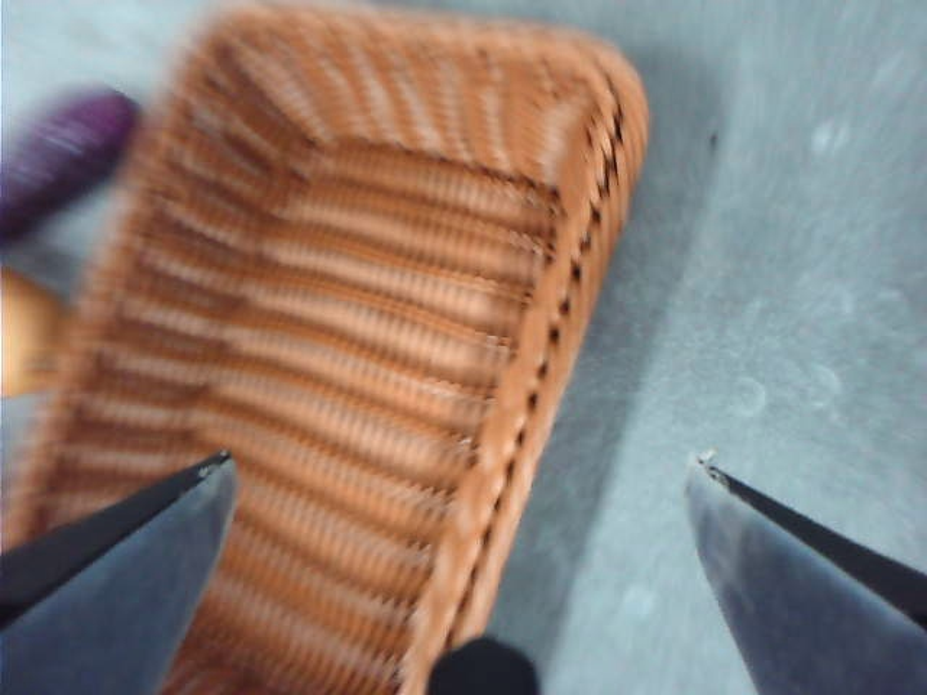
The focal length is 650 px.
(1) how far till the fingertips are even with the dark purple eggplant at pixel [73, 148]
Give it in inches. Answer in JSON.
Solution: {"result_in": 8.3}
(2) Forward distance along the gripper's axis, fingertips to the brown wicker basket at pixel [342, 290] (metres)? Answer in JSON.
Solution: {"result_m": 0.161}
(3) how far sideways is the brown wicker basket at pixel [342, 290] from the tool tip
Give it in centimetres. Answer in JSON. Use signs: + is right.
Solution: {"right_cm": -5.8}
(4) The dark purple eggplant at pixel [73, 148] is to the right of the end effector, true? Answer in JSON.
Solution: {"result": false}
